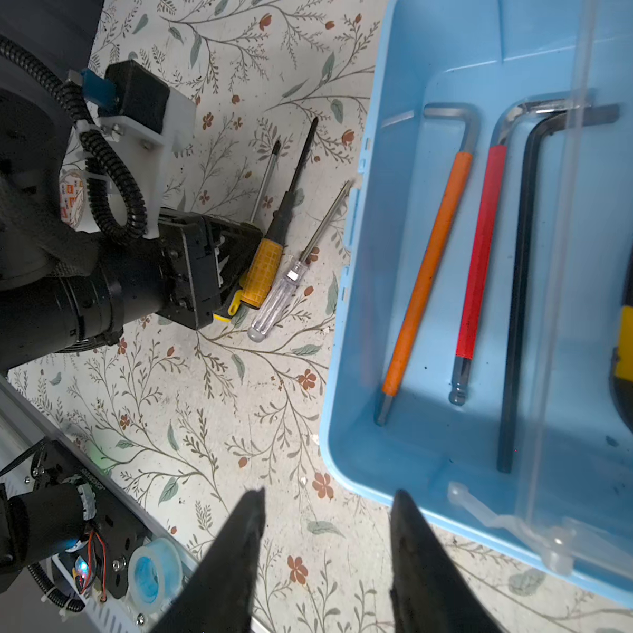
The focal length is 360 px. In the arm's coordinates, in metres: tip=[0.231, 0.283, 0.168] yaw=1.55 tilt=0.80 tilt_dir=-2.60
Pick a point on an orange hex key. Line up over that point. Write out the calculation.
Orange hex key: at (427, 275)
Going straight down, the gripper lands at: (439, 433)
Offset right in the picture ≈ 0.000 m
Offset up in the picture ≈ 0.096 m
Picture right, in the arm's axes = (cos(yaw), sin(yaw)) = (cos(1.55), sin(1.55)) = (0.021, 1.000)
Picture up, in the arm's axes = (-sin(yaw), cos(yaw)) = (-1.000, 0.021)
Move = offset right · picture right + offset up · picture up = 0.000 · (0.021, 1.000) + 0.096 · (-1.000, 0.021) = (-0.096, 0.002) m
Target = tip + move = (0.231, 0.283) + (-0.096, 0.002) = (0.135, 0.285) m
Distance to move = √((-0.096)² + 0.002²) = 0.096 m
Lined up before the move (within 0.02 m)? 0.096 ≥ 0.02, so no
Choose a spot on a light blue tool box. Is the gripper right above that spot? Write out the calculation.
Light blue tool box: at (347, 383)
Going straight down, the gripper lands at: (439, 433)
Offset right in the picture ≈ -0.038 m
Offset up in the picture ≈ 0.030 m
Picture right, in the arm's axes = (cos(yaw), sin(yaw)) = (cos(1.55), sin(1.55)) = (0.021, 1.000)
Picture up, in the arm's axes = (-sin(yaw), cos(yaw)) = (-1.000, 0.021)
Move = offset right · picture right + offset up · picture up = -0.038 · (0.021, 1.000) + 0.030 · (-1.000, 0.021) = (-0.031, -0.037) m
Target = tip + move = (0.231, 0.283) + (-0.031, -0.037) = (0.200, 0.246) m
Distance to move = √((-0.031)² + (-0.037)²) = 0.048 m
Lined up (within 0.02 m)? 0.048 ≥ 0.02, so no
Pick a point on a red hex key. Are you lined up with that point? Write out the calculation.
Red hex key: at (479, 258)
Going straight down, the gripper lands at: (439, 433)
Offset right in the picture ≈ 0.033 m
Offset up in the picture ≈ 0.102 m
Picture right, in the arm's axes = (cos(yaw), sin(yaw)) = (cos(1.55), sin(1.55)) = (0.021, 1.000)
Picture up, in the arm's axes = (-sin(yaw), cos(yaw)) = (-1.000, 0.021)
Move = offset right · picture right + offset up · picture up = 0.033 · (0.021, 1.000) + 0.102 · (-1.000, 0.021) = (-0.101, 0.035) m
Target = tip + move = (0.231, 0.283) + (-0.101, 0.035) = (0.130, 0.318) m
Distance to move = √((-0.101)² + 0.035²) = 0.107 m
Lined up (within 0.02 m)? 0.107 ≥ 0.02, so no
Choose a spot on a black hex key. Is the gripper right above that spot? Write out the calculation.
Black hex key: at (518, 285)
Going straight down, the gripper lands at: (439, 433)
Offset right in the picture ≈ 0.053 m
Offset up in the picture ≈ 0.083 m
Picture right, in the arm's axes = (cos(yaw), sin(yaw)) = (cos(1.55), sin(1.55)) = (0.021, 1.000)
Picture up, in the arm's axes = (-sin(yaw), cos(yaw)) = (-1.000, 0.021)
Move = offset right · picture right + offset up · picture up = 0.053 · (0.021, 1.000) + 0.083 · (-1.000, 0.021) = (-0.082, 0.055) m
Target = tip + move = (0.231, 0.283) + (-0.082, 0.055) = (0.149, 0.338) m
Distance to move = √((-0.082)² + 0.055²) = 0.099 m
Lined up (within 0.02 m)? 0.099 ≥ 0.02, so no
